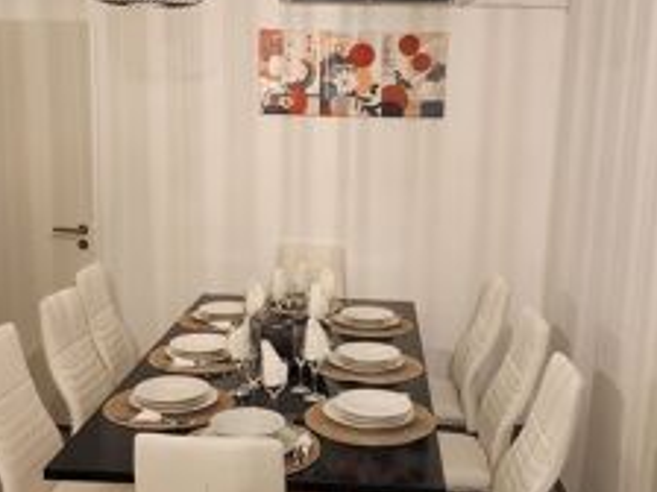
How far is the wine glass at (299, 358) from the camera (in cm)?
283.5
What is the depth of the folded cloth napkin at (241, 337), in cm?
279.0
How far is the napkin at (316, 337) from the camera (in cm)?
277.8
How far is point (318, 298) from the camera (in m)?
3.201
